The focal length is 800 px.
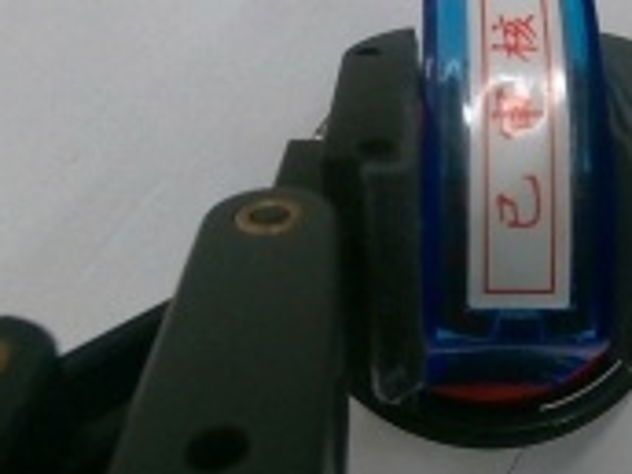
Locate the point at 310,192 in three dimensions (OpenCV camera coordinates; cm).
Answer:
(0.0, -0.5, 8.5)

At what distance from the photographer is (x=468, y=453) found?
136 mm

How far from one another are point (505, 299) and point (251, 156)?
0.220ft

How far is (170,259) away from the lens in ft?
0.48

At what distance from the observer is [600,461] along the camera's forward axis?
135mm

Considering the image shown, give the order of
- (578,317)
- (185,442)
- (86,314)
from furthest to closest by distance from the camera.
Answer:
(86,314)
(578,317)
(185,442)

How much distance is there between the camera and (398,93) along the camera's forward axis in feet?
0.32

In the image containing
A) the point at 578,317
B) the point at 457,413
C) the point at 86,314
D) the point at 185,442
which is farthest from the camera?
the point at 86,314

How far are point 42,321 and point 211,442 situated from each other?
0.09 metres

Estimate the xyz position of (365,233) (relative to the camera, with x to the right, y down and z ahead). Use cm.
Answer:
(0.6, 0.0, 8.8)

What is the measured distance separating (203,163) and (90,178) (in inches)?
0.78

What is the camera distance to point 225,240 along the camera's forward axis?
0.08 m

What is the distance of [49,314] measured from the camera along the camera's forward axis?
0.14 m

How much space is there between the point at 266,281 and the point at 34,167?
91mm

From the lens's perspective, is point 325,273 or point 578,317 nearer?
point 325,273

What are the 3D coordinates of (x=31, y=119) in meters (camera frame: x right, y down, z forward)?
(-0.050, -0.021, 0.152)

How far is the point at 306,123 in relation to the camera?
15.1cm

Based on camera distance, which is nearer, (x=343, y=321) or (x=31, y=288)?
(x=343, y=321)

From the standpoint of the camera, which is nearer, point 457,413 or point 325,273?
point 325,273

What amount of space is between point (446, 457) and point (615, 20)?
3.69 inches

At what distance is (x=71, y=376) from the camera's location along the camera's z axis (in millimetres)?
75

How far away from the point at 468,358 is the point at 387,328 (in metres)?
0.01

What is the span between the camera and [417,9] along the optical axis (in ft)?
0.51
